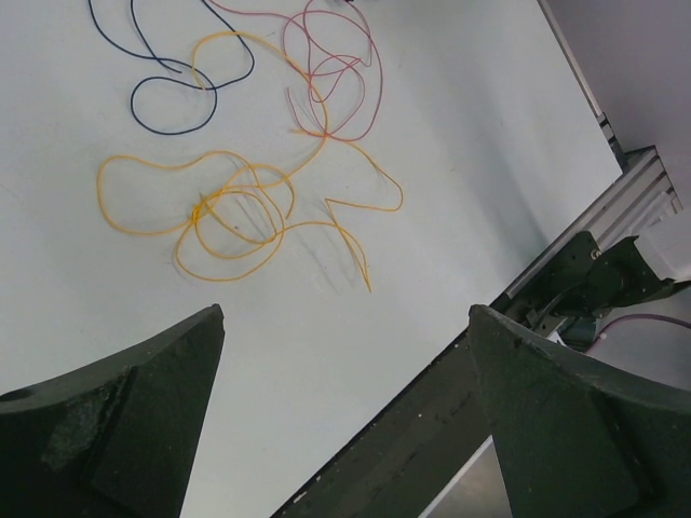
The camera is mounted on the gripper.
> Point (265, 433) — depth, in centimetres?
41.1
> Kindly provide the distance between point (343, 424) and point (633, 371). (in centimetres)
45.9
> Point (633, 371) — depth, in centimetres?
61.7
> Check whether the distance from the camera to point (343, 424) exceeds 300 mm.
yes
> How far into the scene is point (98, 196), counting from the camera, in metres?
0.363
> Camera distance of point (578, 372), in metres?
0.087
